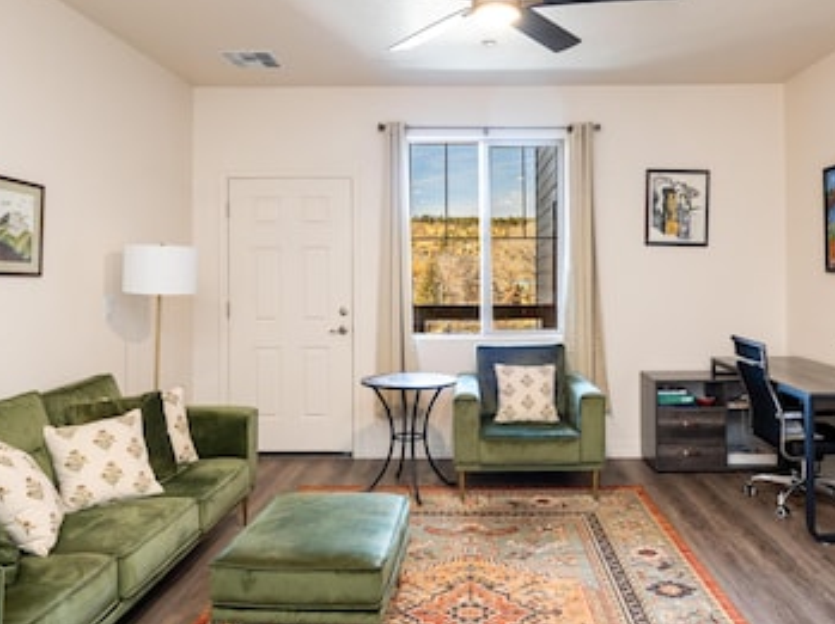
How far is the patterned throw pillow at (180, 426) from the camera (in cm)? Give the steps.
Edge pixels: (170, 389), (187, 465)
Actual size ≈ 40.3 cm
Size in the image = sqrt((187 - 170)^2 + (465 - 389)^2) = 78 px
Focal length ≈ 690 px
Distance from the camera = focal length * actual size / size in the image = 690 * 40.3 / 78 = 356.5 cm
